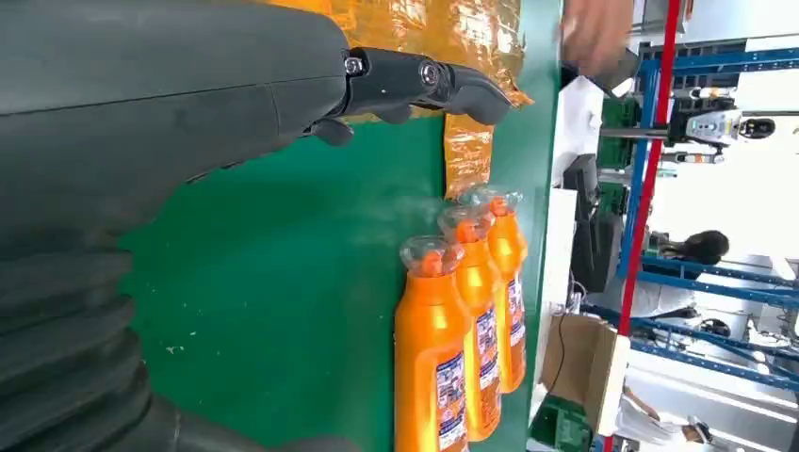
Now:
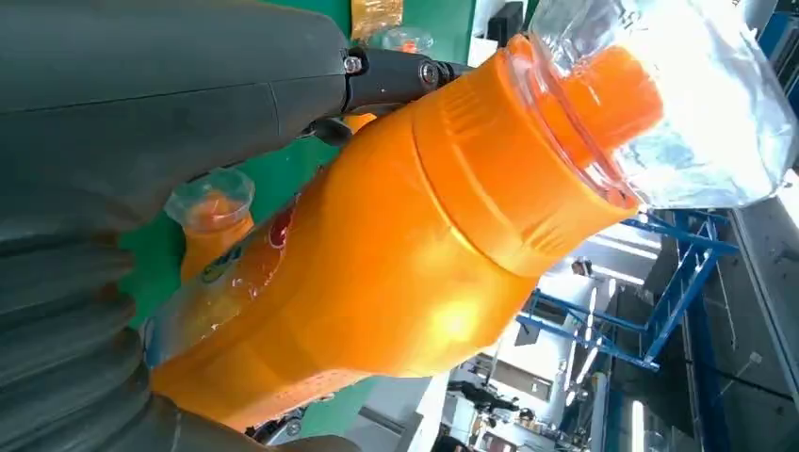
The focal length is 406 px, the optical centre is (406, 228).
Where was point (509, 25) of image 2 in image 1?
[584, 175]
